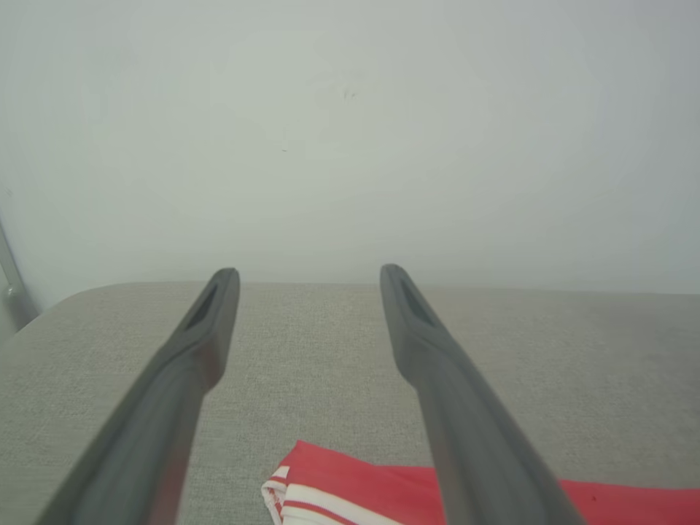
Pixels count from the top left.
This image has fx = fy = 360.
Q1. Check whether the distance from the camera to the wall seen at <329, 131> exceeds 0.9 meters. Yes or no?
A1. No

